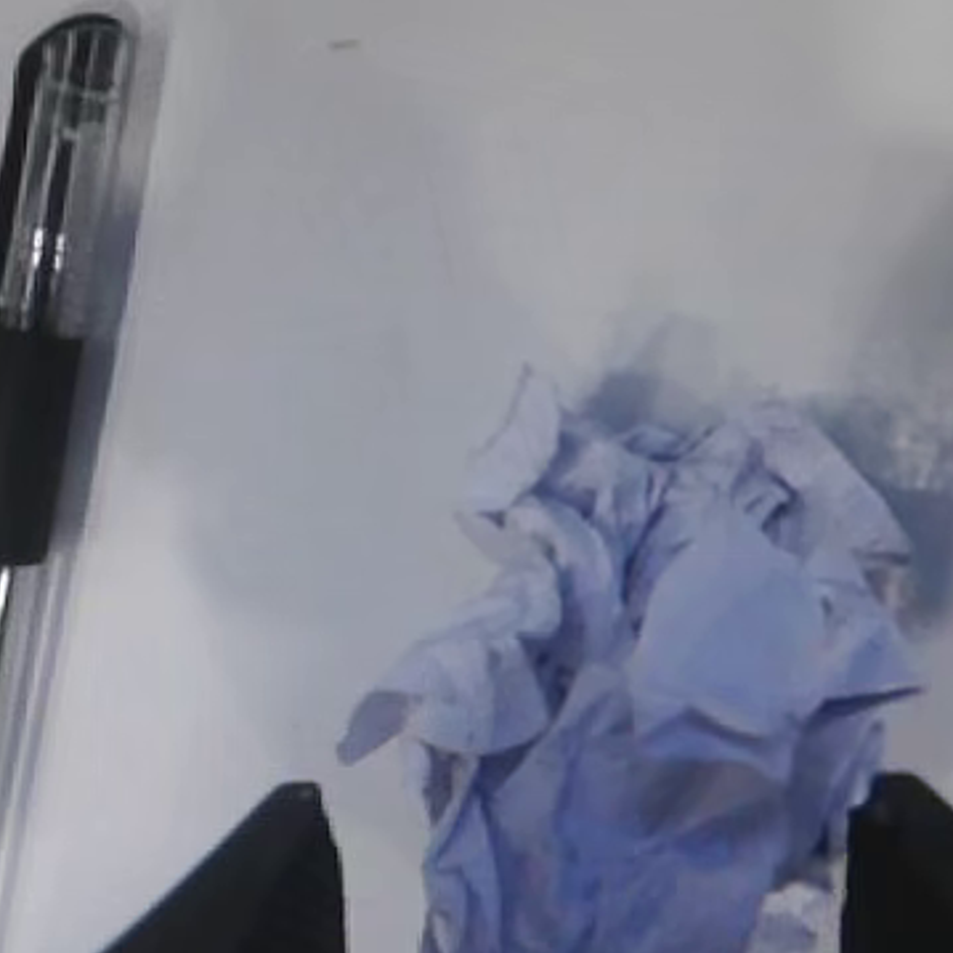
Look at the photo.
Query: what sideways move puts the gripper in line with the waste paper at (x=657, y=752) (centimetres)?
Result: right: 0.7 cm
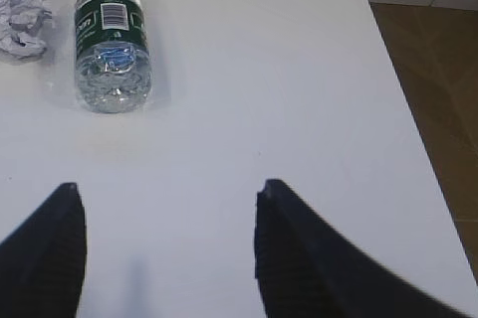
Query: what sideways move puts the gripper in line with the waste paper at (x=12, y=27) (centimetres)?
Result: left: 12.4 cm
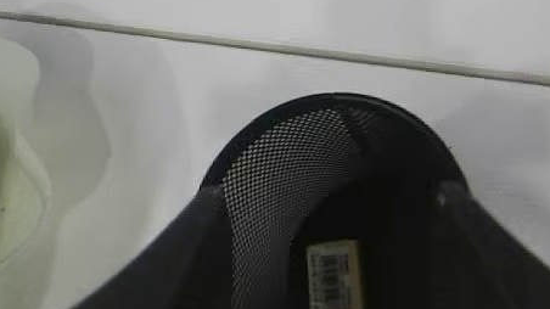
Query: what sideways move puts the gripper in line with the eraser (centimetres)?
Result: right: 0.6 cm
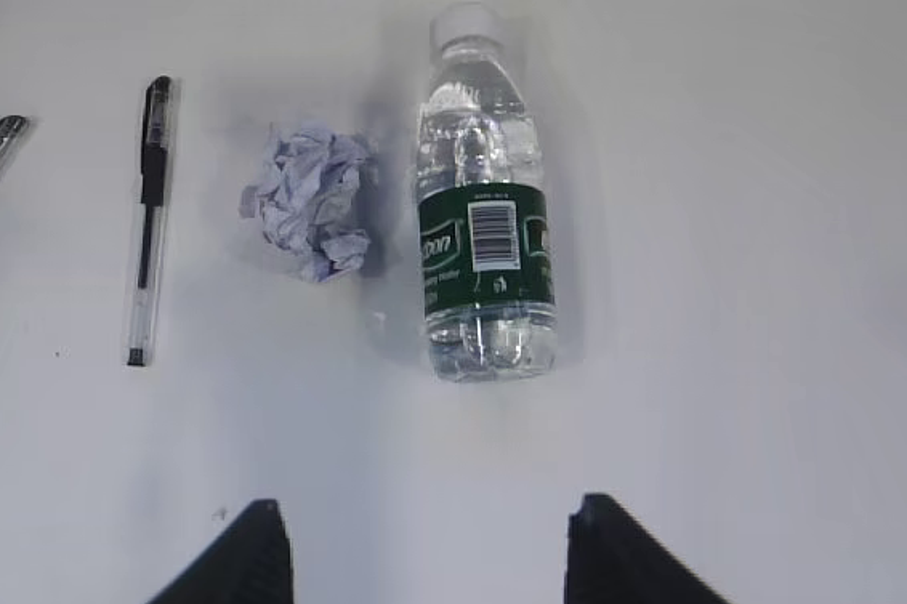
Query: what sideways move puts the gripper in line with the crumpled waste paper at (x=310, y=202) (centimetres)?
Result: left: 4.6 cm
